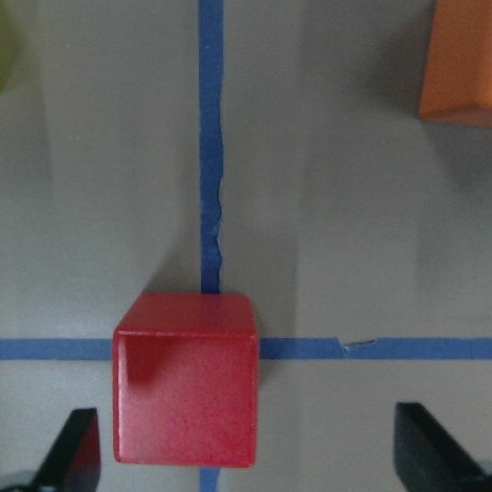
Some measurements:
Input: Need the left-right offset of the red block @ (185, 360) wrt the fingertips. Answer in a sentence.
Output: The off-center distance of the red block @ (185, 360) from the gripper centerline is 1.9 cm to the left.
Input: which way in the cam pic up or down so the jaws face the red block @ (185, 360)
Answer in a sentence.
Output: For pointing at the red block @ (185, 360), the required shift in the wrist image is up.
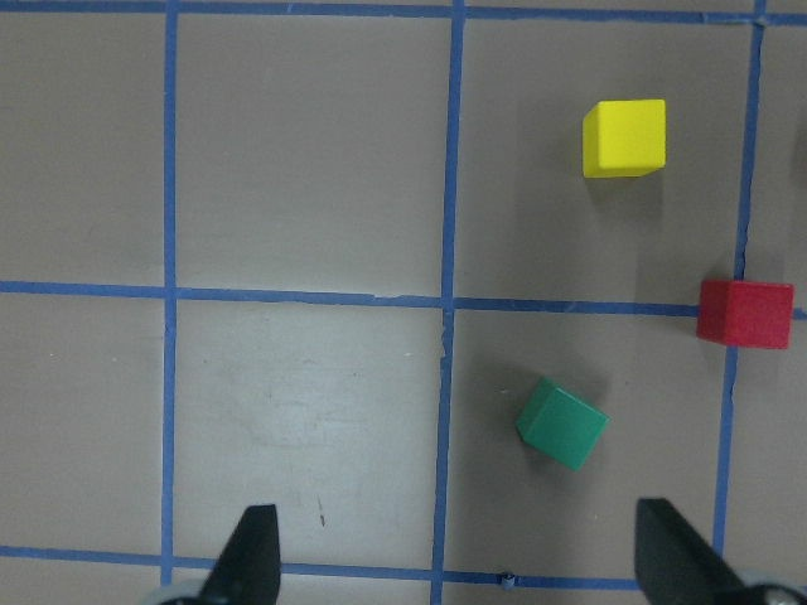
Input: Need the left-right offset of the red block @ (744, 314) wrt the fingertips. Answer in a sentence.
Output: The off-center distance of the red block @ (744, 314) from the gripper centerline is 24.3 cm to the right.
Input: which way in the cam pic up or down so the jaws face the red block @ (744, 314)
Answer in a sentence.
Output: For pointing at the red block @ (744, 314), the required shift in the wrist image is up.
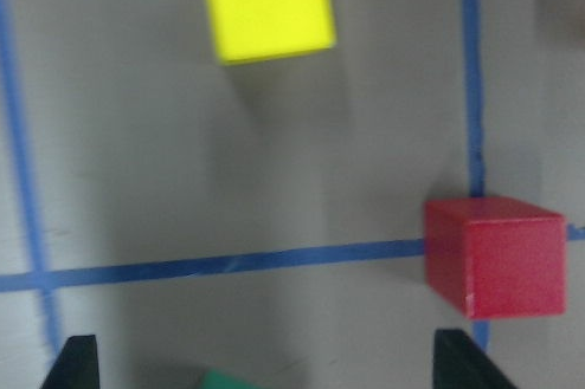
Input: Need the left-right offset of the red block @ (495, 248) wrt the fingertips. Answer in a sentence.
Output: The off-center distance of the red block @ (495, 248) from the gripper centerline is 14.1 cm to the right.
